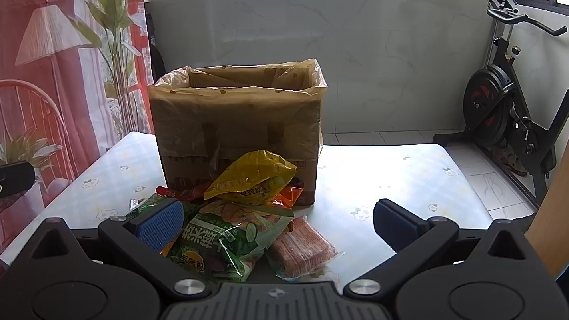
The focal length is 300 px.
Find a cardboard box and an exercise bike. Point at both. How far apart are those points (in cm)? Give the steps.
Cardboard box: pixel (235, 135), depth ≈ 49.5 cm
Exercise bike: pixel (518, 120), depth ≈ 103.4 cm
Difference in the image plane ≈ 117.2 cm
Depth difference = 103.4 - 49.5 = 53.9 cm
Total distance = √(difference in the image plane² + depth difference²) = √(117.2² + 53.9²) = 129.0 cm
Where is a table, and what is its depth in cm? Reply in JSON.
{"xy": [390, 181], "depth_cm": 61.0}
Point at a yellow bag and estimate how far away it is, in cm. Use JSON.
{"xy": [250, 173], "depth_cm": 40.4}
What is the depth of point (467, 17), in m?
1.576
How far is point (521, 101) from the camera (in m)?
1.174
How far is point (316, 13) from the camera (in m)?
1.605
